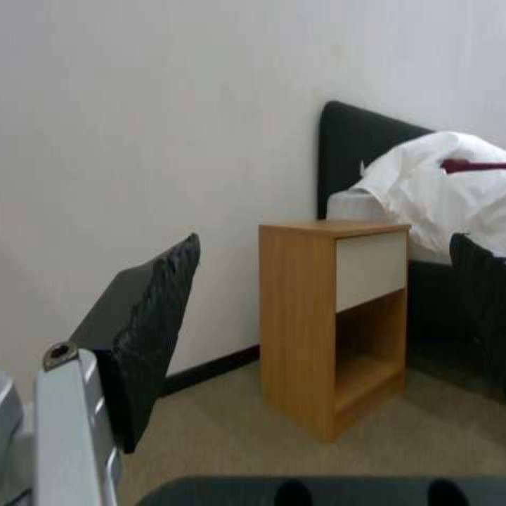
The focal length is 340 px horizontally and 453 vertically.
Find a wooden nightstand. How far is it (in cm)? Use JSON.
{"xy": [332, 276], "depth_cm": 86.2}
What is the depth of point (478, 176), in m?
1.072
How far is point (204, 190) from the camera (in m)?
1.168
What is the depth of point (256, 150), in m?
1.302
